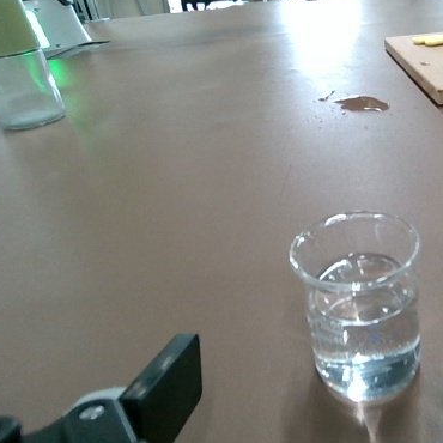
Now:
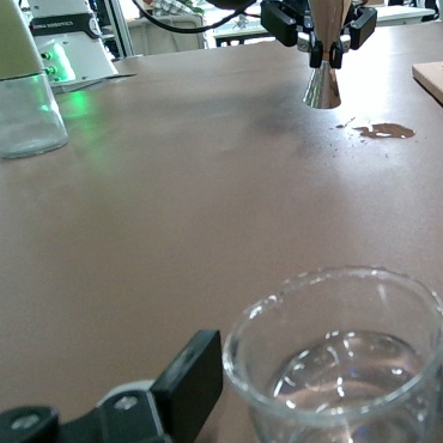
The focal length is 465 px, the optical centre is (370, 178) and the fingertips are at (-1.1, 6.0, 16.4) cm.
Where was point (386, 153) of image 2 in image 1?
[365, 125]
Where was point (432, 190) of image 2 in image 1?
[405, 158]
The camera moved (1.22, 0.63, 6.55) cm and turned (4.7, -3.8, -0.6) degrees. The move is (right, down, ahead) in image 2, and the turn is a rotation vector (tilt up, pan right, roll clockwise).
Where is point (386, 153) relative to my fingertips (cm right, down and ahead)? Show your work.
In image 1: (365, 125)
Lens distortion: small
Corrected for the turn = (365, 125) rotated by (-4.7, 3.8, 0.6) degrees = (396, 163)
Disparity in x = 396 - 386 = 10 px
Pixels from centre = 396 - 370 = 26 px
Depth = (focal length · move right - pixels from centre · move ahead) / disparity = (465 · 1.22 - 26 · 6.55) / 10 = (567.3 - 170.3) / 10 = 397 / 10 = 39.7 cm
Right of the camera = (x - centre x) · depth / focal length = (386 - 370) · 39.7 / 465 = 1.4 cm
Down from the camera = (y - centre y) · depth / focal length = (153 - 178) · 39.7 / 465 = -2.1 cm
From the fingertips = (right, down, depth) - fingertips = (1.4, -2.1, 39.7) - (-1.1, 6.0, 16.4) = (2.5, -8.1, 23.3) cm
Between the fingers? no
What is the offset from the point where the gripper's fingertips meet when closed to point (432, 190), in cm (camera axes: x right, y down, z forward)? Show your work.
In image 1: (405, 158)
Lens distortion: small
Corrected for the turn = (405, 158) rotated by (-4.7, 3.8, 0.6) degrees = (436, 197)
Disparity in y = 197 - 190 = 7 px, too small to triangulate
Estimated depth ≈ 30.9 cm
Right of the camera = (x - centre x) · depth / focal length = (432 - 370) · 30.9 / 465 = 4.1 cm
Down from the camera = (y - centre y) · depth / focal length = (190 - 178) · 30.9 / 465 = 0.8 cm
From the fingertips = (right, down, depth) - fingertips = (4.1, 0.8, 30.9) - (-1.1, 6.0, 16.4) = (5.2, -5.2, 14.5) cm
Between the fingers? no
